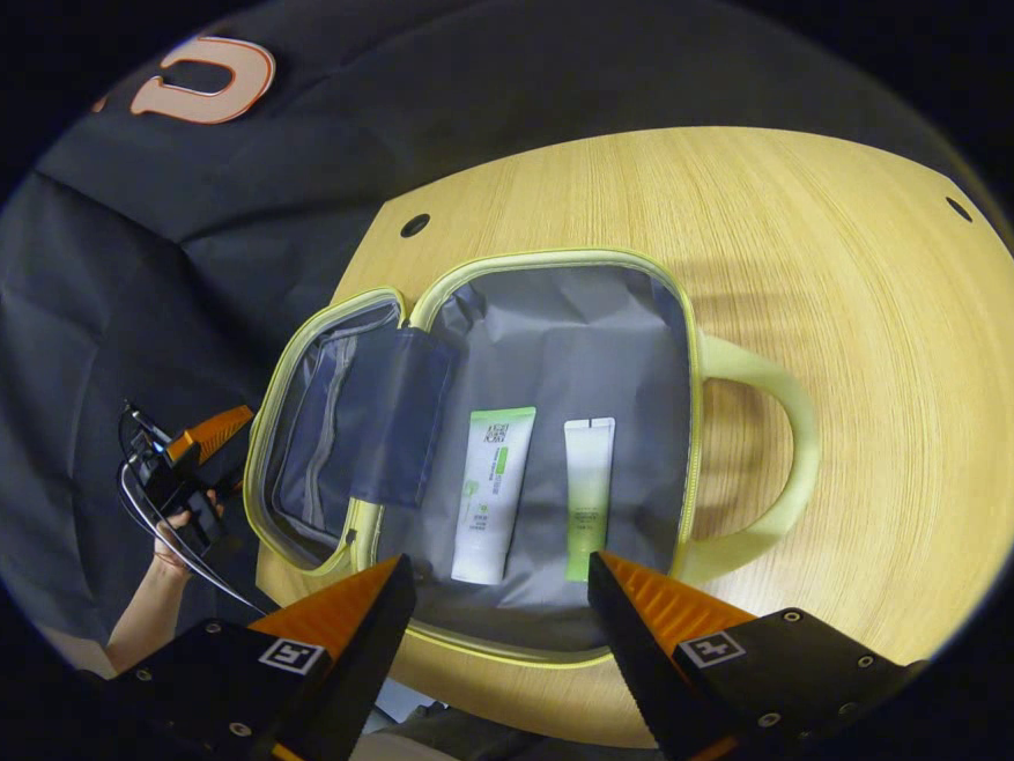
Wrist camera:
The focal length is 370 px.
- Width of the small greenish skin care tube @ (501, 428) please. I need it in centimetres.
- 4.1 centimeters
